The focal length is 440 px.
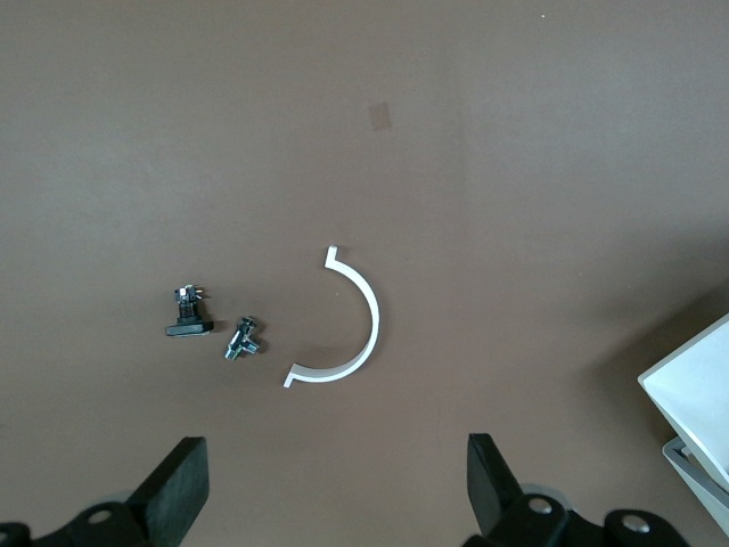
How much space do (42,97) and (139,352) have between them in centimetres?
34.6

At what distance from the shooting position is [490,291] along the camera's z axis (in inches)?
22.17

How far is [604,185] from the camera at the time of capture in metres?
0.53

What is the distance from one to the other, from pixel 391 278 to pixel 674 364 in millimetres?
331

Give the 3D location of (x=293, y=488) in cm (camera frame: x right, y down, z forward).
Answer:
(-10.7, 30.0, 62.9)

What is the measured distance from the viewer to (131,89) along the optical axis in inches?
21.31

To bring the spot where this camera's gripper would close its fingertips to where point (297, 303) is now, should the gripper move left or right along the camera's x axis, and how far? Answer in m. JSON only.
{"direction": "left", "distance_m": 0.082}

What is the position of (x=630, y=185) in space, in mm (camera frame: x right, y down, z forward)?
(318, -113, 531)

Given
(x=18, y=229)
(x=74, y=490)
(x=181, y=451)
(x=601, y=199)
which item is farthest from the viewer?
(x=74, y=490)

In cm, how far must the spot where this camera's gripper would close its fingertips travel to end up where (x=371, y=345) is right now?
41.1

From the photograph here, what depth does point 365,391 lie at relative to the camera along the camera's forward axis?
596mm

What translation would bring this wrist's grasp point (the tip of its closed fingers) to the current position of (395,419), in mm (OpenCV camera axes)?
(48, 131, 437)

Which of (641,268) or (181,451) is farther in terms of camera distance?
(641,268)

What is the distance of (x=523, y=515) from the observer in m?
0.10

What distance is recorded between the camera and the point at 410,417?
60.0 cm

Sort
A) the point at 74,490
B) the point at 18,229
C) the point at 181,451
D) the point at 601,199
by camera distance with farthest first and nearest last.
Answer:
the point at 74,490 → the point at 18,229 → the point at 601,199 → the point at 181,451

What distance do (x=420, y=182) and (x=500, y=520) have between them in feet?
1.56

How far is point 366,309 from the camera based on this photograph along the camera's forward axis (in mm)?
576

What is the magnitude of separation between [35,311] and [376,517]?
55.6cm

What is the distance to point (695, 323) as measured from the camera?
55.6cm

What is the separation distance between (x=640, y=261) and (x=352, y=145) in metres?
0.39

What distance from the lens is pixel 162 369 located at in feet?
1.99

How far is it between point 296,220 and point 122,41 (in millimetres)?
300

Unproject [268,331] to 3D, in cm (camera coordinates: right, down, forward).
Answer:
(-13.3, 7.0, 58.8)

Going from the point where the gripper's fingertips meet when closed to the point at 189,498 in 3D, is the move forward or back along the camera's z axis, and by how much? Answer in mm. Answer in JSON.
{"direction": "back", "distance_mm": 28}

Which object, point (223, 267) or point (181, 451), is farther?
point (223, 267)

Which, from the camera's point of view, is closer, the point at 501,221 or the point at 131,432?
the point at 501,221
